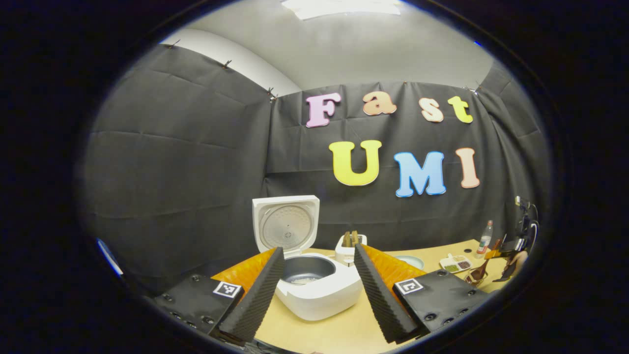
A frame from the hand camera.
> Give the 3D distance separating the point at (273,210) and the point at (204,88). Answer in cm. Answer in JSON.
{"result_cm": 97.0}
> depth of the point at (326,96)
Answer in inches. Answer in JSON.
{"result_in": 44.9}
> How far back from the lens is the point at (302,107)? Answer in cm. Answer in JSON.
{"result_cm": 121.3}
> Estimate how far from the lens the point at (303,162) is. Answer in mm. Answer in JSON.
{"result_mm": 1128}
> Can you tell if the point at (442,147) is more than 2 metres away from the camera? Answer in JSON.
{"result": false}
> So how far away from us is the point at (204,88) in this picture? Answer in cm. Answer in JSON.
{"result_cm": 64.7}
